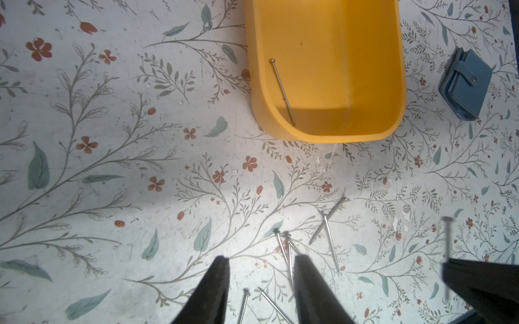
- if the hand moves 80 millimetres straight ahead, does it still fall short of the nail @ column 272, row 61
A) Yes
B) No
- A)
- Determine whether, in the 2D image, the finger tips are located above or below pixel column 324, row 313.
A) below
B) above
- B)
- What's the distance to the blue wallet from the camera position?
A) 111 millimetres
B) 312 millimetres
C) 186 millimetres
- B)
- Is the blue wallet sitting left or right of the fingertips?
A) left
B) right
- B)
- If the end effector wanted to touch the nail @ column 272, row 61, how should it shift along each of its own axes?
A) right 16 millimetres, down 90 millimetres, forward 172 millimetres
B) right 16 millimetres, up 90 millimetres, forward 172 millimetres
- B)
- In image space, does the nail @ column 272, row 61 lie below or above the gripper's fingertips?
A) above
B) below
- A)
